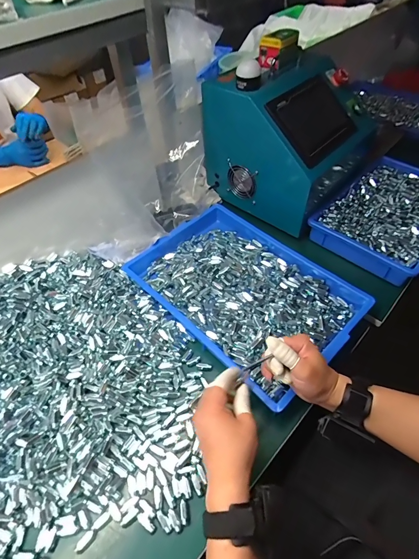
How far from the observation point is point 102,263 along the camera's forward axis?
2.293 feet

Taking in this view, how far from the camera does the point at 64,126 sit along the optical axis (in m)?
0.961

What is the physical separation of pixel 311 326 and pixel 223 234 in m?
0.305

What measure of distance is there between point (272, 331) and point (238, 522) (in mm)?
306

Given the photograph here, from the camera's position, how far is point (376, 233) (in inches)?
27.30

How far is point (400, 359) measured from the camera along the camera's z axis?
4.552 ft

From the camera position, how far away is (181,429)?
493 mm

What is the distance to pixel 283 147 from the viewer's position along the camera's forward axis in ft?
2.032

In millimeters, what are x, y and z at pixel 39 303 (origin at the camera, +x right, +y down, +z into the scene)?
(-326, 47, 599)

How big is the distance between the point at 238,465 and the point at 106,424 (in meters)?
0.243

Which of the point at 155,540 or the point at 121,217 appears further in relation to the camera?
the point at 121,217

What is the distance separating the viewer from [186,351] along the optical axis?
0.577 m

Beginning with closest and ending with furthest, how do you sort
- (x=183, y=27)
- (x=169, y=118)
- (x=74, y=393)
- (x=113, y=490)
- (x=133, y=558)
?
(x=133, y=558) < (x=113, y=490) < (x=74, y=393) < (x=169, y=118) < (x=183, y=27)

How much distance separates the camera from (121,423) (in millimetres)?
500

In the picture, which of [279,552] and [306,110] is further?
[306,110]

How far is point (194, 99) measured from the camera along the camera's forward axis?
0.681 meters

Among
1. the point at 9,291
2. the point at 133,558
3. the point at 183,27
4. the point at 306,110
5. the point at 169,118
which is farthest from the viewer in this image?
the point at 183,27

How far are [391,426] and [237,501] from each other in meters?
0.228

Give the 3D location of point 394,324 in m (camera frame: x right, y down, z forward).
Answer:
(0.801, 0.195, 1.353)

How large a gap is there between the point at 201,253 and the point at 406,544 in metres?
0.572

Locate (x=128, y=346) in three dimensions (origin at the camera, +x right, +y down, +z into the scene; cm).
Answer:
(-14.6, 12.1, 56.6)

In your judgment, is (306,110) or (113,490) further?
(306,110)

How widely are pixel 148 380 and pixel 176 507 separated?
185 mm
